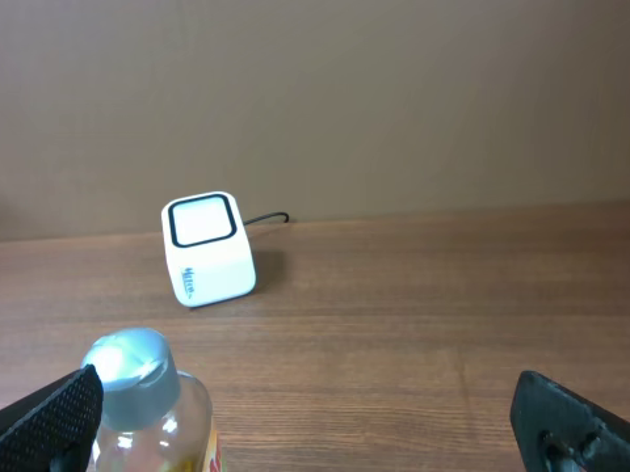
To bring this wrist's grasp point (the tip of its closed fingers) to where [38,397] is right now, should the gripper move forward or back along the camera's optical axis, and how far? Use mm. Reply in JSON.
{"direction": "back", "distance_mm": 20}

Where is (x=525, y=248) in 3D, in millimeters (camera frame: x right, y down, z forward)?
(249, 15, 507)

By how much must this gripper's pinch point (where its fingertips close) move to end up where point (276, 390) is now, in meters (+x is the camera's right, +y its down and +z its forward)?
(-0.029, 0.090, 0.250)

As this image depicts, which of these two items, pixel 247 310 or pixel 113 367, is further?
pixel 247 310

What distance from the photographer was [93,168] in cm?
63.8

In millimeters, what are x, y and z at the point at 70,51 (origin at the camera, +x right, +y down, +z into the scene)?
(-329, -248, 561)

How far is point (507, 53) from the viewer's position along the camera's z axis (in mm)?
518

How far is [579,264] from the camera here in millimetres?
463

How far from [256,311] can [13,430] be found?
384mm

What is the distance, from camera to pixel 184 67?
55.8 centimetres

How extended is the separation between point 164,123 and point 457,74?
1.305 ft

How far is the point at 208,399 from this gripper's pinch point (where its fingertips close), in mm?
106

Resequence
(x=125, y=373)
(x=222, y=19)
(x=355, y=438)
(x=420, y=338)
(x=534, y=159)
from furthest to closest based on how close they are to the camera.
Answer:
(x=534, y=159) → (x=222, y=19) → (x=420, y=338) → (x=355, y=438) → (x=125, y=373)

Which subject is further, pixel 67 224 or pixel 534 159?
pixel 67 224

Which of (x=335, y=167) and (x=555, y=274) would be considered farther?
(x=335, y=167)

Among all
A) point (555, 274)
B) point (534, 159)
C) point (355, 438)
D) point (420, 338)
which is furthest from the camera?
point (534, 159)

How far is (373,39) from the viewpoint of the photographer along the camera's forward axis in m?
0.52

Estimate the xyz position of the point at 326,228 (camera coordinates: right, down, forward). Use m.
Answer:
(0.016, -0.010, 0.614)

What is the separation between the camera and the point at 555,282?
0.44 m

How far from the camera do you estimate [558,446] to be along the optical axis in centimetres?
7.9

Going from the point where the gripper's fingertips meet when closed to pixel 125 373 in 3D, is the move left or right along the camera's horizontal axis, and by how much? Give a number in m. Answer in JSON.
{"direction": "left", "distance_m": 0.063}

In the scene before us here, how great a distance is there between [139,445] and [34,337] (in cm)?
37.7

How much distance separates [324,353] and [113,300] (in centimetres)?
27.5

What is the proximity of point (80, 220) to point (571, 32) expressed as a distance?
2.423 ft

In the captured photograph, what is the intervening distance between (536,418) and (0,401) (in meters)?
0.44

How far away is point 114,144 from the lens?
617 mm

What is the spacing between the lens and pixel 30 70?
57.6cm
